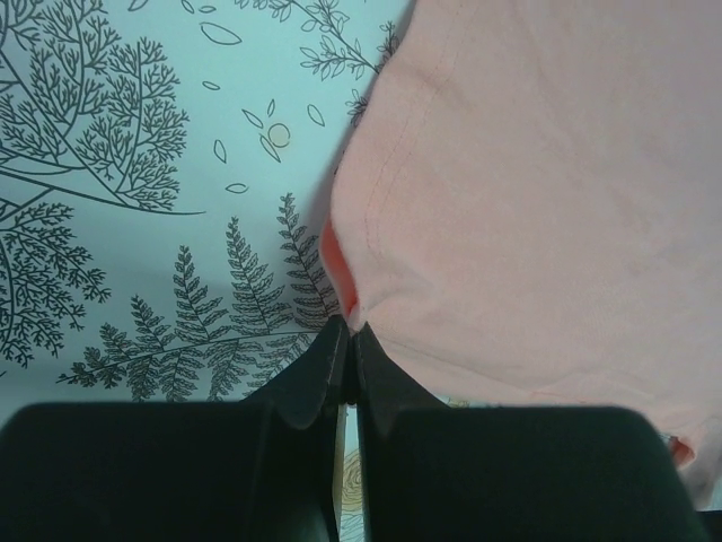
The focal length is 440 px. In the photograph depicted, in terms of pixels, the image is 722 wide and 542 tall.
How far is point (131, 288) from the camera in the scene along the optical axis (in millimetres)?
133

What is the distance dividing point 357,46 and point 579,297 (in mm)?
183

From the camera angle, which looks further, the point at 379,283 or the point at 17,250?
the point at 379,283

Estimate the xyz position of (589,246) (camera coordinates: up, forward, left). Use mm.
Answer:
(15, 236, -127)

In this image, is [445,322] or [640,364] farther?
[640,364]

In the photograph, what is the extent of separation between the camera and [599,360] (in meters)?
0.276

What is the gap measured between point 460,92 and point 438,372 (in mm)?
119

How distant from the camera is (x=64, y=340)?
0.422ft

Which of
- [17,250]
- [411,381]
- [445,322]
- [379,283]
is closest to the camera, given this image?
[411,381]

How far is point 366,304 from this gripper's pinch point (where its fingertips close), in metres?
0.019

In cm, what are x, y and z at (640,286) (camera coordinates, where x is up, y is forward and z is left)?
(-0.7, 27.6, -18.1)

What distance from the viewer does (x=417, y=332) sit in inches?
7.39

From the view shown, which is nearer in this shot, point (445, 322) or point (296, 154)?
point (296, 154)

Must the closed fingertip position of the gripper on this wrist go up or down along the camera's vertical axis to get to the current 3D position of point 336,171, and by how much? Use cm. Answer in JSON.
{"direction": "up", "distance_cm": 5.4}

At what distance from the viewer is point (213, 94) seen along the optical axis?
127 mm

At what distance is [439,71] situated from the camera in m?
0.160

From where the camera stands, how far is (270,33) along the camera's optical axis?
13.0cm

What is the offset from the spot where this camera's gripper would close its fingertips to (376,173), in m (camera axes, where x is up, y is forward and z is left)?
(0.055, 0.010, -0.010)

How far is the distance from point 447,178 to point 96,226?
0.125m

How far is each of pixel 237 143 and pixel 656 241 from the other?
0.259 m

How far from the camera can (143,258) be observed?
0.132m

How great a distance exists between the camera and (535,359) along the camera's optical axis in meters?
0.240

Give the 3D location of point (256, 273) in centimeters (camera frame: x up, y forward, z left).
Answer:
(0.0, 15.1, 3.3)

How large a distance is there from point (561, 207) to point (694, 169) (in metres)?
0.122

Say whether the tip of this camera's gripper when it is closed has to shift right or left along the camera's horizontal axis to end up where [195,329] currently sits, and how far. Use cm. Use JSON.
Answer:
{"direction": "left", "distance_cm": 5.1}

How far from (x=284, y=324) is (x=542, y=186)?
0.134 meters

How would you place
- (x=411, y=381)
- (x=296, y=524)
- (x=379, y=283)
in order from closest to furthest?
1. (x=296, y=524)
2. (x=411, y=381)
3. (x=379, y=283)
